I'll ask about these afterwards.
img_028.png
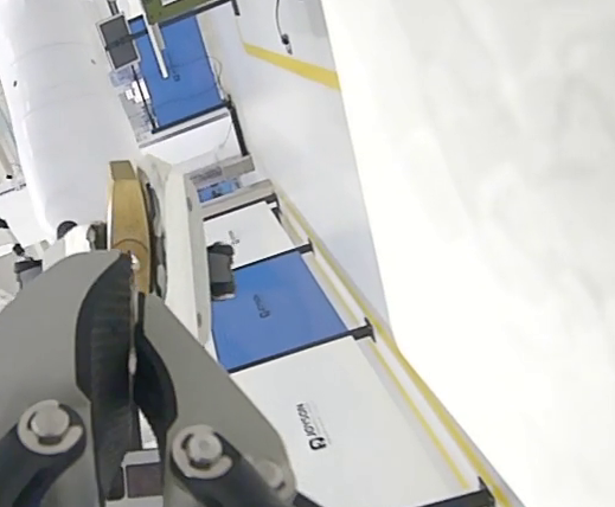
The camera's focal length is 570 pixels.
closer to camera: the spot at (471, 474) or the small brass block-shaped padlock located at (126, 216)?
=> small brass block-shaped padlock located at (126, 216)
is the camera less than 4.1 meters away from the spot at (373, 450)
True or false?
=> true
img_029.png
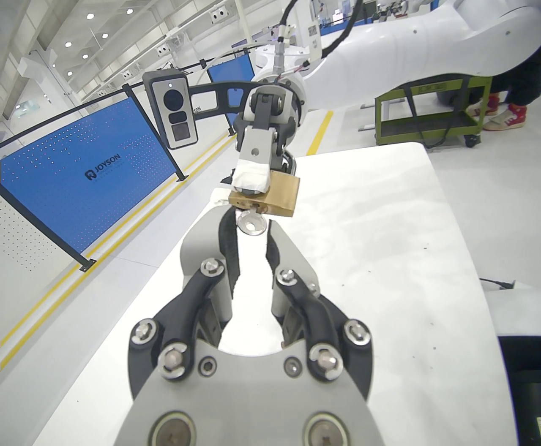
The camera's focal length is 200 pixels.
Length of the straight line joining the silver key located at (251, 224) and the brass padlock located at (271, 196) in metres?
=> 0.02
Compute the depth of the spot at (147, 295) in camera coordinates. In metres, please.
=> 0.43
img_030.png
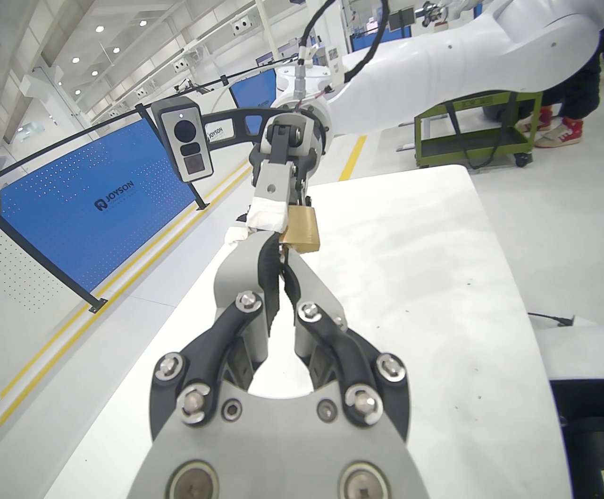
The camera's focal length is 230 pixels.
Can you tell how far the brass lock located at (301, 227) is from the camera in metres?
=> 0.14
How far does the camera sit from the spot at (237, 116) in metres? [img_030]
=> 0.22
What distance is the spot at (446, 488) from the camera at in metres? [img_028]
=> 2.76
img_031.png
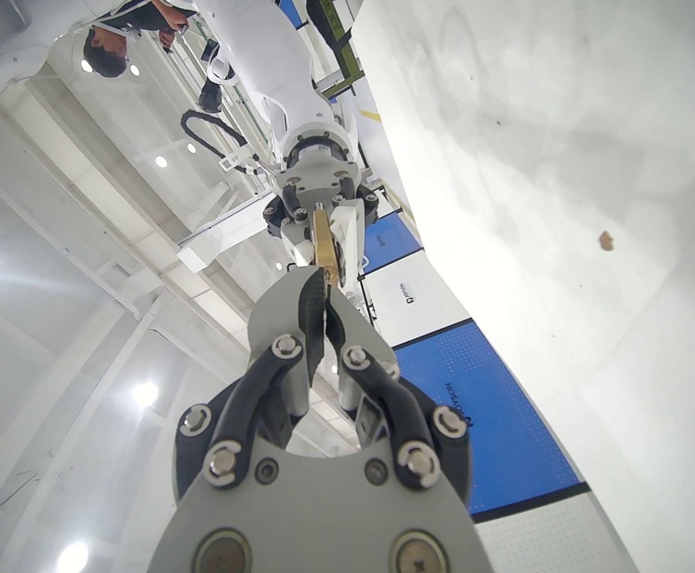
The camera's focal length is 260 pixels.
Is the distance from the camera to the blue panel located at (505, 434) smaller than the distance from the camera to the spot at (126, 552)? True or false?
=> true
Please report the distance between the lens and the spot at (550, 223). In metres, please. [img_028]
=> 0.40
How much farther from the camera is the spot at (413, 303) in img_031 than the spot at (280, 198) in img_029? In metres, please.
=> 2.89
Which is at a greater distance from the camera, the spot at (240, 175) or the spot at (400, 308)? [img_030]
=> spot at (240, 175)
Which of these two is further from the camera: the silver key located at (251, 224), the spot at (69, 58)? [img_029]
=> spot at (69, 58)
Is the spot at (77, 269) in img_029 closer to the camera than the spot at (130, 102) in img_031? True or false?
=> true
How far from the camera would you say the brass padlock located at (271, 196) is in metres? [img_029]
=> 0.13
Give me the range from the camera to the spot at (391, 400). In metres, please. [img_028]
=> 3.30
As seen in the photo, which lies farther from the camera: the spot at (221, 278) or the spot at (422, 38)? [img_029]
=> spot at (422, 38)
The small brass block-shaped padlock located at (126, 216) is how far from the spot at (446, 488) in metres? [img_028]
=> 2.90
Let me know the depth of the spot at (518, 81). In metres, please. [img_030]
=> 0.23
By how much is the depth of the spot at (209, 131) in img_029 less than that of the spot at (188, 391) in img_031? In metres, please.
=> 0.47
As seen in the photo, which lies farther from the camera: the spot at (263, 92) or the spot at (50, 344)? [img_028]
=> spot at (263, 92)
